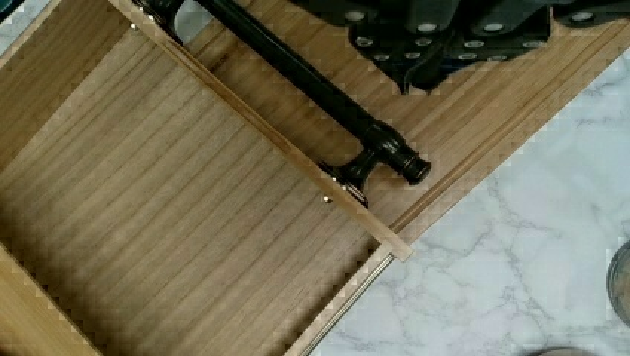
the handle at pixel [312, 82] further than 80 centimeters from cam
(yes/no)
no
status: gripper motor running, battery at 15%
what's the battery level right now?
the battery is at 15%.
The handle at pixel [312, 82] is how far from pixel [183, 267], in cm?
21.3
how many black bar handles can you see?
there's one black bar handle.
Is pixel [122, 297] more distant from the camera than 97 centimeters? (yes/no)
no
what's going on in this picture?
an empty wooden drawer with a black bar handle sits open over a white marble-look surface, with part of a dark gripper at the top.
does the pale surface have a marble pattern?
yes, it has grey marble-like veins.
